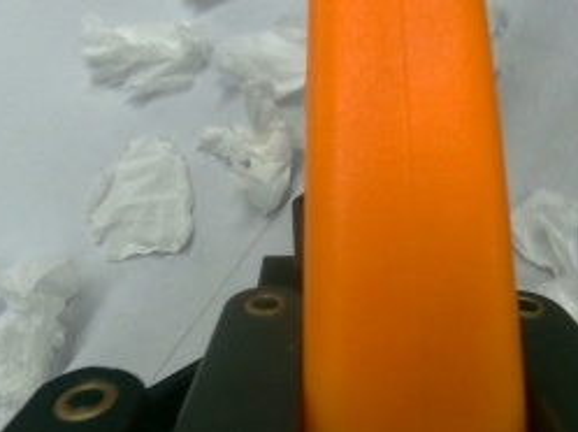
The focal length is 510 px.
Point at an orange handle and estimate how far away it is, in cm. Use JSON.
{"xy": [416, 428], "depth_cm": 6.3}
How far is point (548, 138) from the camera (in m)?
0.216
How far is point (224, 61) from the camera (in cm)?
22.9
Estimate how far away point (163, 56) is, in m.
0.231
